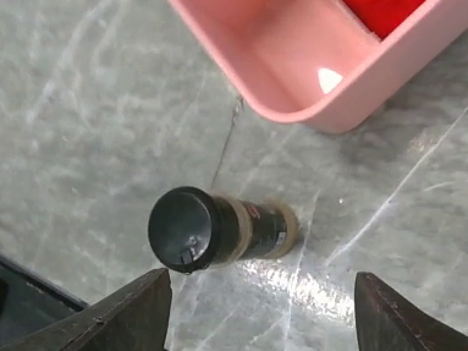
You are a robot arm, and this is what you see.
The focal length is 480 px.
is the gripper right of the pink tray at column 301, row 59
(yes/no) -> No.
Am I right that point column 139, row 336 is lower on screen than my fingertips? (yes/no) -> Yes.
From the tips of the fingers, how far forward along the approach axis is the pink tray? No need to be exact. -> Along the tool axis, the pink tray sits beyond the tool tip by 8 inches.
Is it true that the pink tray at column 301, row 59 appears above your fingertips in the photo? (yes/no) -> Yes.
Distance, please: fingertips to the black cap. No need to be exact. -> Distance from the fingertips to the black cap: 3 inches.
